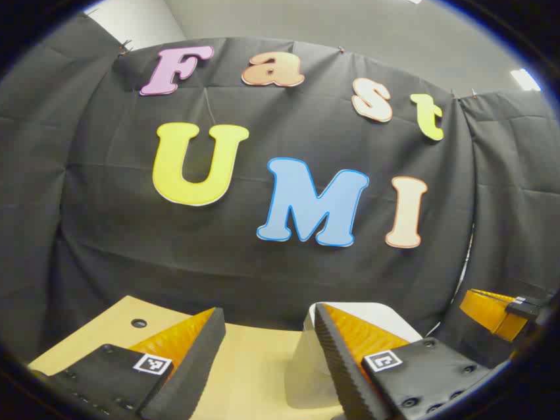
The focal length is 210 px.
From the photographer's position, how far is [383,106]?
32.53 inches

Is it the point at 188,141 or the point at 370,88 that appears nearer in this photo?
the point at 188,141

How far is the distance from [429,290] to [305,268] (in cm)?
69.0

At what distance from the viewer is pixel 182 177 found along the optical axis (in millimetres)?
710

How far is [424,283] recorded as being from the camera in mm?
789

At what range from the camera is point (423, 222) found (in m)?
0.795

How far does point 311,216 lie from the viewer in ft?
2.536

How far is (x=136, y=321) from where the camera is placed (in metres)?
0.515

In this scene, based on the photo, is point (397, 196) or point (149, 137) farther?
point (397, 196)

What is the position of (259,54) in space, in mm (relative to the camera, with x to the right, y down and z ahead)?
(-82, -878, 778)

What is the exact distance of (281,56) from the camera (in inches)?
31.07

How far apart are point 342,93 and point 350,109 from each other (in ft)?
0.338

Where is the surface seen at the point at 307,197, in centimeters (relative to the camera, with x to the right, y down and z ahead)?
(10.3, -5.1, 77.4)

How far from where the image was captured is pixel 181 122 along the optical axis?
0.720m

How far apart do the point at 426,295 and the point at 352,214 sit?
0.648 meters

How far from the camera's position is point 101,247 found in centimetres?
65.0

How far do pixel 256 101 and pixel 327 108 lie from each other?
30.0cm

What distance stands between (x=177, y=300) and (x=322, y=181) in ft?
2.578

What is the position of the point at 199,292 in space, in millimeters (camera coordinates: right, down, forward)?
(-309, 364, 717)

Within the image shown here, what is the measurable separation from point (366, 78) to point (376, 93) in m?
0.115
